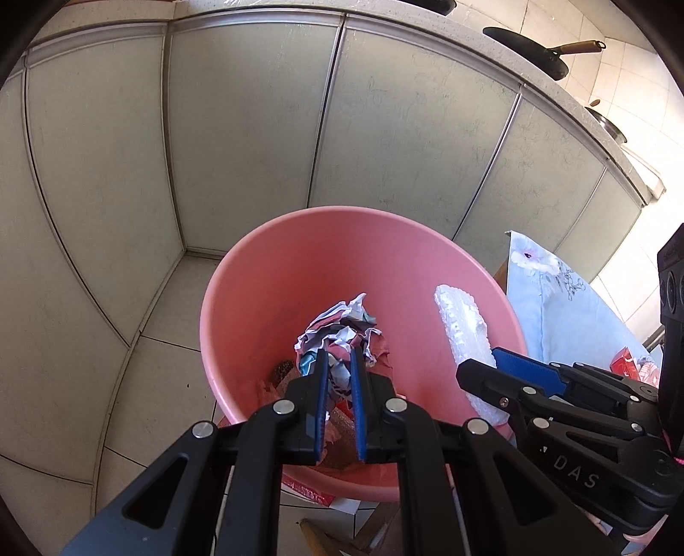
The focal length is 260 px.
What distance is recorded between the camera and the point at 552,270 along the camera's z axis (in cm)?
24.3

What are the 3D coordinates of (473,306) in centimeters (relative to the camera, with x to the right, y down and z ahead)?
(9.1, 1.0, 16.3)

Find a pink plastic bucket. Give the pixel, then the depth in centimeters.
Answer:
(265, 273), 20.4 centimeters

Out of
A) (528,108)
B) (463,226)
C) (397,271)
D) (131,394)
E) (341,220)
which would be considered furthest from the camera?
(463,226)

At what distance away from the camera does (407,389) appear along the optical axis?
0.977 ft

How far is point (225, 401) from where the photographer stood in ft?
0.328

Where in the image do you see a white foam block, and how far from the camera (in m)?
[460,329], 0.151 m

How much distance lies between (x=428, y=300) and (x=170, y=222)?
2.243 feet

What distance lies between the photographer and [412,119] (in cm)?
44.1

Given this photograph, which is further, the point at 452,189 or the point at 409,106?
the point at 452,189

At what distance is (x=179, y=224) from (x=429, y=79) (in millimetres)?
730

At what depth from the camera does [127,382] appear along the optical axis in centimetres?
45.8

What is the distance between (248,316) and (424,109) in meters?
0.507

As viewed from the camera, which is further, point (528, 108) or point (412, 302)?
point (528, 108)

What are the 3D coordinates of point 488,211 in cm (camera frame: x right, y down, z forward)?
(38.5, -20.4, 58.4)

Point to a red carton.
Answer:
(308,491)

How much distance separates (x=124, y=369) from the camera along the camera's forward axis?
1.513 ft

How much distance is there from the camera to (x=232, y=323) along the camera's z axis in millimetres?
162

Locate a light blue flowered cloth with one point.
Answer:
(555,308)

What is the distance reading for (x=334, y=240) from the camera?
0.773 ft

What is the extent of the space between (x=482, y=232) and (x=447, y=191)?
0.566 ft
